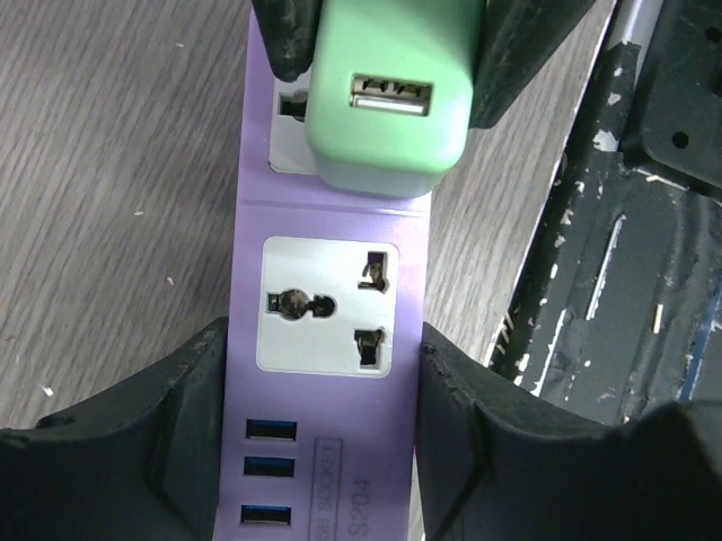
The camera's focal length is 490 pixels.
How far is the plug @ column 390, row 124 from me, looking through this camera, in centimetres? Leave out the unit. 7.6
quick check: point column 279, row 353 or the bench @ column 41, row 192 closer to cam? point column 279, row 353
What's the difference between how far the strip @ column 328, row 220 is and how far point column 364, row 115 is from the camera, in centimetres? Leave out the unit. 4.6
What margin of depth does point column 568, row 45 have over point column 54, row 358, in centimetres? Leave out the unit. 3.8
Need to know the nearer one: the scuffed black plate @ column 661, row 225 or point column 195, row 522. point column 195, row 522
Tell me the distance between the plug @ column 390, row 124 and the bench @ column 41, row 192. (in centimetres) Leave out the unit. 12.4
Is the camera more than 8 centimeters away from point column 433, row 230? Yes.
